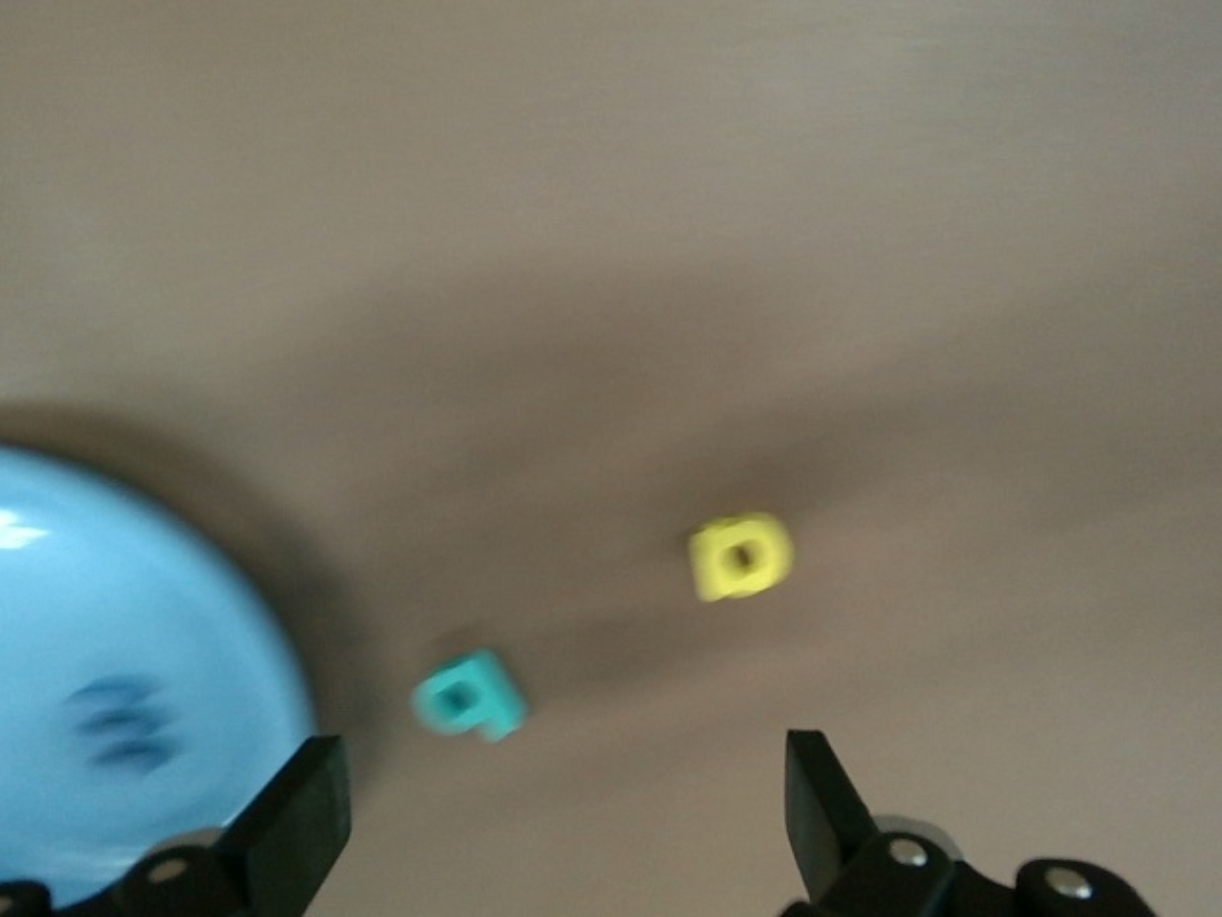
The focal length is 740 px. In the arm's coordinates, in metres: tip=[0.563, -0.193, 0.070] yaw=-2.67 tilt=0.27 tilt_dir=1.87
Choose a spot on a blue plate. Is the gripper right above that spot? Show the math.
Blue plate: pixel (155, 696)
Where the gripper would land: (595, 576)
Offset right in the image ≈ -0.153 m
Offset up in the image ≈ -0.044 m
Image right, in the arm's axes = (cos(yaw), sin(yaw)) = (cos(-2.67), sin(-2.67)) = (-0.891, -0.454)
Image up, in the arm's axes = (-sin(yaw), cos(yaw)) = (0.454, -0.891)
Move = offset right · image right + offset up · image up = -0.153 · (-0.891, -0.454) + (-0.044) · (0.454, -0.891) = (0.116, 0.109) m
Target = tip + move = (0.563, -0.193) + (0.116, 0.109) = (0.679, -0.084) m
Length of the move = √(0.116² + 0.109²) = 0.159 m
Lined up (within 0.02 m)? 0.159 ≥ 0.02, so no
